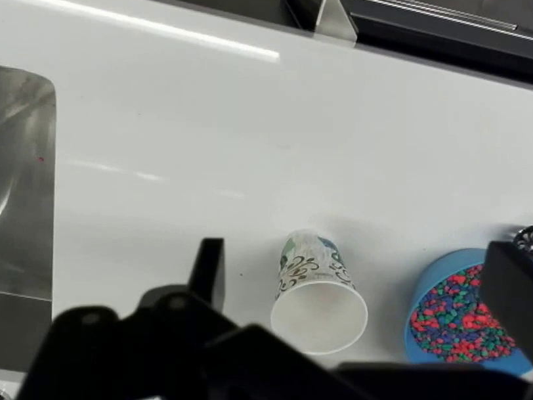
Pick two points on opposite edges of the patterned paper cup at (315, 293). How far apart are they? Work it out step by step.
Physical size ≈ 7.8 cm
Endpoints: (278, 287), (365, 302)
Size in pixels = √((365 - 278)² + (302 - 287)²) = 88 px
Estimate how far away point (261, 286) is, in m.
0.563
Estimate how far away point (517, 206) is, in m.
0.506
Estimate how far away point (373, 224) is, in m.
0.519
